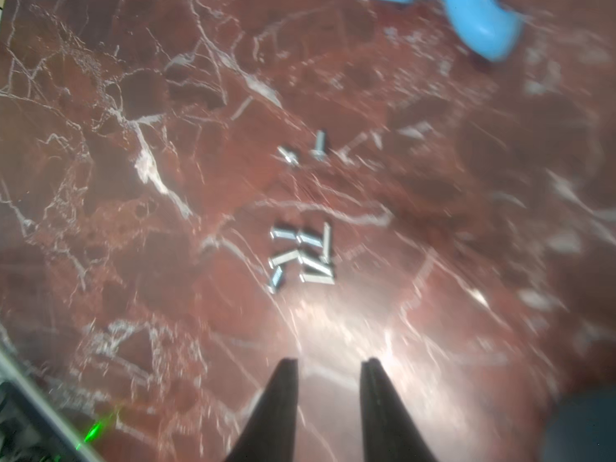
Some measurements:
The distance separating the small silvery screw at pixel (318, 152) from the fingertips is 11.7cm.
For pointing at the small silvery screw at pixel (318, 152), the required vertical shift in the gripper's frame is up.
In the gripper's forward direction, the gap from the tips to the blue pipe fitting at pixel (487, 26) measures 9.2cm.
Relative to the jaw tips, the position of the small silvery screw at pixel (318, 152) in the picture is higher.
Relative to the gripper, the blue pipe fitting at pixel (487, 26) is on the right.
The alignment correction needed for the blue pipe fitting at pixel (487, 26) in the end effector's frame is 7.4cm to the right and 10.3cm up.
